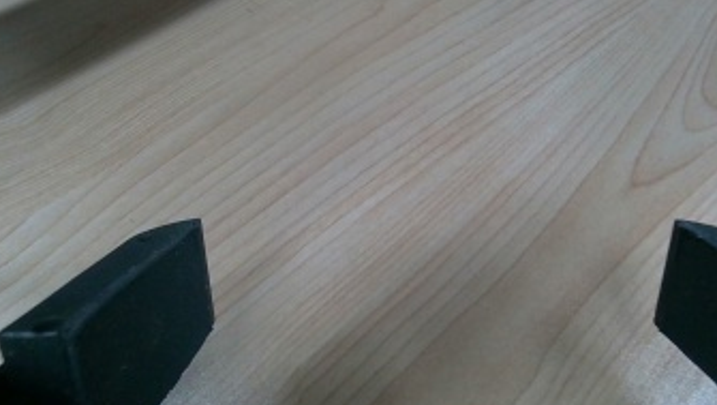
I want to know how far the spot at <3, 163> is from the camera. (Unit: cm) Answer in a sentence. From the lens, the spot at <3, 163> is about 17.5 cm away.
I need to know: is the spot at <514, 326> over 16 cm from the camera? No
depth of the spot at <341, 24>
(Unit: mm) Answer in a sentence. Along the camera's viewing axis, the spot at <341, 24> is 209 mm out.
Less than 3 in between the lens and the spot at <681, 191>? No
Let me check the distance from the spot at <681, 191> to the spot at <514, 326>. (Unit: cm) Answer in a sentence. As the crow flies, the spot at <681, 191> to the spot at <514, 326> is 7.3 cm.
